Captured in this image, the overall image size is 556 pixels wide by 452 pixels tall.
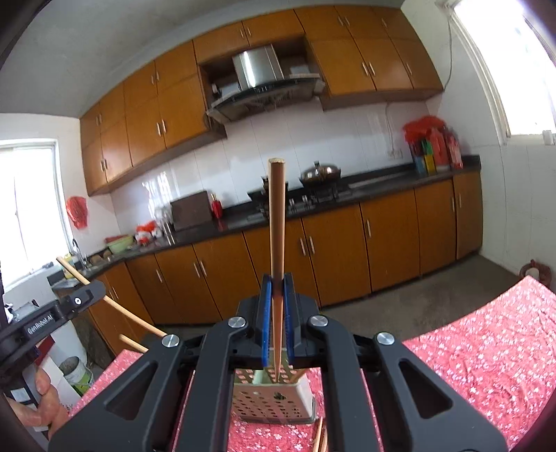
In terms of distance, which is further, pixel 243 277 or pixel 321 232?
pixel 243 277

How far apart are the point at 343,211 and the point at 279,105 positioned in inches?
42.12

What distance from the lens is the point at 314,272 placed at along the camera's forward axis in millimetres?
1401

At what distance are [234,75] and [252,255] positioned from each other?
1.660 metres

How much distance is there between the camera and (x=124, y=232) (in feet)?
6.939

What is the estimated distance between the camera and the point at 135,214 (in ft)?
6.734

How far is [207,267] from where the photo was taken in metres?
1.440

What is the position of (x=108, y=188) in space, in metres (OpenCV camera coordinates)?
(-1.873, -0.413, 1.811)

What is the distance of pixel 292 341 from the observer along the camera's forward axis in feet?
0.234

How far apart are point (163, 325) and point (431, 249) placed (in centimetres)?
238.0

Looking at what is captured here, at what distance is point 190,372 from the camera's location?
61 mm

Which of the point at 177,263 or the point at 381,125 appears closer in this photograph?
the point at 177,263

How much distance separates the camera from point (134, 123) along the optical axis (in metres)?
1.447

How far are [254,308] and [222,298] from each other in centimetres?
154.3

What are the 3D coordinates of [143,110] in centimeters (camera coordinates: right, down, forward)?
(-118.6, -102.2, 141.5)

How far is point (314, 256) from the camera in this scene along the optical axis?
137.1cm

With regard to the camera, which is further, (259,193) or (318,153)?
(318,153)
